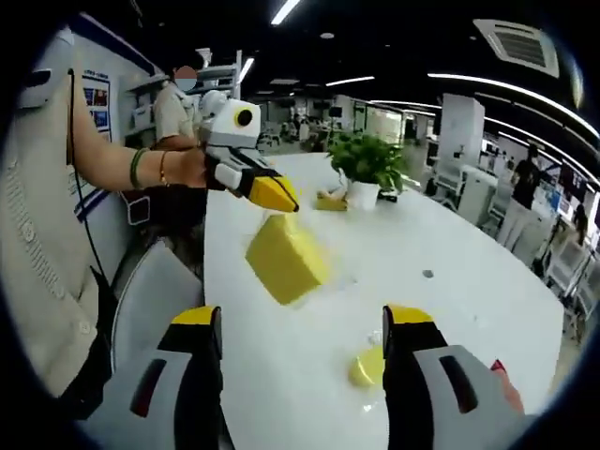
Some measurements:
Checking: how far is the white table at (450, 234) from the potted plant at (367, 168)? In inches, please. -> approx. 19 in
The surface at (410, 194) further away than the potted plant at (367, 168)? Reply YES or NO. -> YES
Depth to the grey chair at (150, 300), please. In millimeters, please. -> approx. 272 mm
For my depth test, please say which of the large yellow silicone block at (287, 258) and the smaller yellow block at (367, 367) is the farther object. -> the smaller yellow block
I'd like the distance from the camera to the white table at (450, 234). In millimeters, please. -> approx. 678 mm
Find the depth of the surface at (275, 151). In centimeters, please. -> approx. 558 cm
